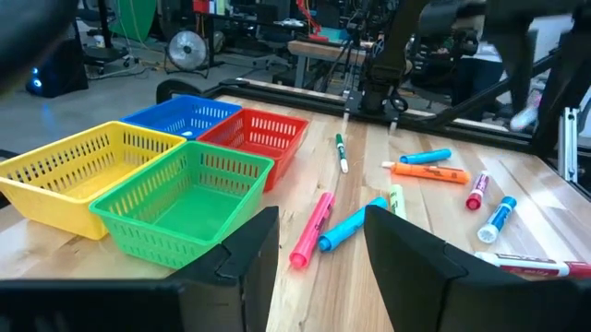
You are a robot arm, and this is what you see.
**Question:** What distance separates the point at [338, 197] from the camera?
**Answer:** 39.9 centimetres.

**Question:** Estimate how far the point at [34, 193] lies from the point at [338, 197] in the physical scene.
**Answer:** Estimated: 31.4 centimetres.

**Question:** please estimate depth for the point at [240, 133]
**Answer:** That's 48.9 centimetres.

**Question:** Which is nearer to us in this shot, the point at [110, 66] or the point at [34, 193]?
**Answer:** Pretty sure it's the point at [34, 193].

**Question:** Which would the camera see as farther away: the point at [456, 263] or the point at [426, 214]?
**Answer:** The point at [426, 214] is further.

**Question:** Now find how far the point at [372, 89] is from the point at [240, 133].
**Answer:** Straight line: 33.3 centimetres.

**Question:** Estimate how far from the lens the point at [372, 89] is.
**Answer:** Close to 66.3 centimetres.

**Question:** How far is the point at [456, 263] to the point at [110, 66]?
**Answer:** 467.5 centimetres or so.

